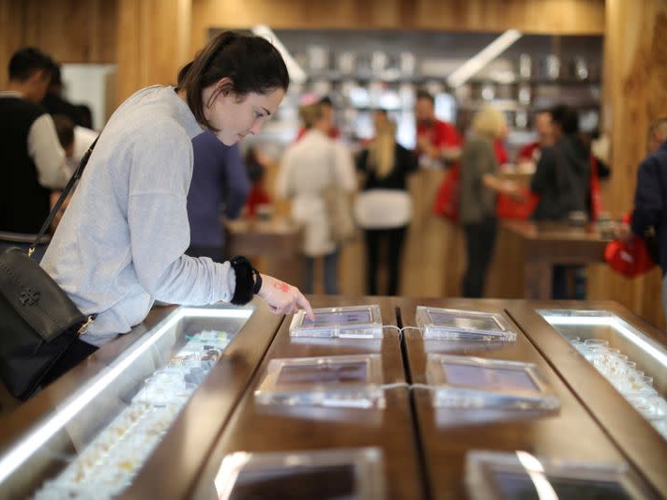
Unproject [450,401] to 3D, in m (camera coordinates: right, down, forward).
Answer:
(0.23, 0.30, 1.63)

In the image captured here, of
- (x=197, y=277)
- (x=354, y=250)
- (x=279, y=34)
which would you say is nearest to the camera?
(x=197, y=277)

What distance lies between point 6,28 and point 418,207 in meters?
4.08

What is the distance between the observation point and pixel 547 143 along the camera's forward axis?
6.75 m

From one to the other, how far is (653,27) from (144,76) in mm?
3852

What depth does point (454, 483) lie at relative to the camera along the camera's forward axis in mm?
1262

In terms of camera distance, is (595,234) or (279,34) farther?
(279,34)

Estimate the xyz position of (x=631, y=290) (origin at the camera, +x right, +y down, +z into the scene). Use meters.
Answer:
(2.21, 0.30, 6.21)

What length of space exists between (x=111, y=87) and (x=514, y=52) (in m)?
4.74

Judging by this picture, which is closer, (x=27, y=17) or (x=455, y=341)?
(x=455, y=341)

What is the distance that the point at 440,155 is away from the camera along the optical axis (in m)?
7.26

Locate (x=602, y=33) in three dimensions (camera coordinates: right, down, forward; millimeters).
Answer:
(2508, -2019, 7809)

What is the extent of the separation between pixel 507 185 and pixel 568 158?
791 millimetres

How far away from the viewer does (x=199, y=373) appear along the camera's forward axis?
1.91 meters

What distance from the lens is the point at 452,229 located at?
7.15 meters

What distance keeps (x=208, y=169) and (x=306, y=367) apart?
2978 mm

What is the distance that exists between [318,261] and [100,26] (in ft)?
9.56

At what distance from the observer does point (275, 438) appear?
4.75ft

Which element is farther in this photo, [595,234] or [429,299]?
[595,234]

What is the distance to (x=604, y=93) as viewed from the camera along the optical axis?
7.10m

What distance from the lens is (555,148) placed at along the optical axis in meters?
5.99

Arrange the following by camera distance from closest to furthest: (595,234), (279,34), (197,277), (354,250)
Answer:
(197,277) → (595,234) → (354,250) → (279,34)

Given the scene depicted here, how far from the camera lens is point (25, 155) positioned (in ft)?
12.6
